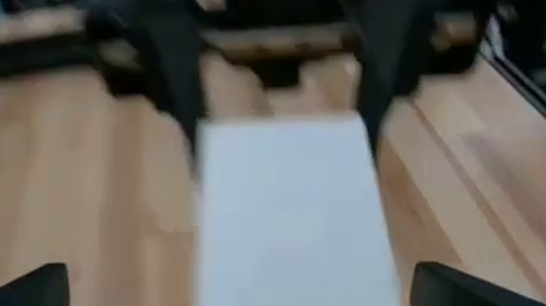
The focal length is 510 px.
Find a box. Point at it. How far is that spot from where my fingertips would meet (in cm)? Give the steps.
Where the fingertips would meet: pixel (249, 288), depth ≈ 11.0 cm
Box: pixel (294, 265), depth ≈ 15.4 cm
Forward = object depth − fingertip depth = 15.4 − 11.0 = 4.4 cm
Right of the fingertips ≈ 1.8 cm
Down from the fingertips ≈ 0.1 cm
Distance = √(forward² + right² + down²) = √(4.4² + 1.8² + 0.1²) = 4.8 cm
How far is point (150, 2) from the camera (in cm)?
22.7
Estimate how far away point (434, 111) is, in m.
0.480
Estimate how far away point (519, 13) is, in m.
0.615
